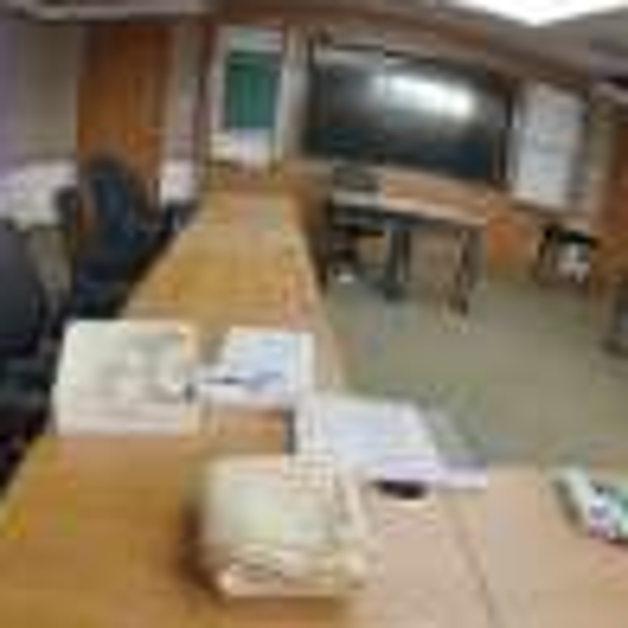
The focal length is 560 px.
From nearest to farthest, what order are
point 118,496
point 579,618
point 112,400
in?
point 579,618
point 118,496
point 112,400

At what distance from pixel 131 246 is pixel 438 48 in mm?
4401

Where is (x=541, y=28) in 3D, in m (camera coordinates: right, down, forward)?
(2.125, -2.816, 4.461)

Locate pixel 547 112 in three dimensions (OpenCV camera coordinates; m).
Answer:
(2.677, -2.463, 5.813)

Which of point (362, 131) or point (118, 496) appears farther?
point (362, 131)

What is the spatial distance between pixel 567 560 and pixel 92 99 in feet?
20.314

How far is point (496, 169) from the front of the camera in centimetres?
597.6

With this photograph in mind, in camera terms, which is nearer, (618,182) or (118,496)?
(118,496)

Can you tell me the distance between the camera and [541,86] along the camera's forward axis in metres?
5.704

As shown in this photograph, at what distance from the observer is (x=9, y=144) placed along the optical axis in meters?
4.425

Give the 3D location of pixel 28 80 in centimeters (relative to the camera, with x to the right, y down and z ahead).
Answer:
(-272.8, -250.2, 472.8)

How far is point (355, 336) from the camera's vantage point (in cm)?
355.4

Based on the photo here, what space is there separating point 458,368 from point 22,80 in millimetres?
4706

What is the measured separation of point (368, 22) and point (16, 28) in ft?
11.306

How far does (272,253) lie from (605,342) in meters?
3.659

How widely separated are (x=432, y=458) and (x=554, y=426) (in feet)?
7.498

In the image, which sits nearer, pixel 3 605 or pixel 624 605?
pixel 3 605

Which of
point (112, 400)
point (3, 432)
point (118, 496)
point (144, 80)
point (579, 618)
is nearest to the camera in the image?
point (579, 618)

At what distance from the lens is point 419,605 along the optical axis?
0.533 metres

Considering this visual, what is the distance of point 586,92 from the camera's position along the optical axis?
225.35 inches

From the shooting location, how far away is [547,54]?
17.743 feet

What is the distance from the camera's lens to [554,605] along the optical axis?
0.544 metres

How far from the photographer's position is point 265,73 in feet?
18.066
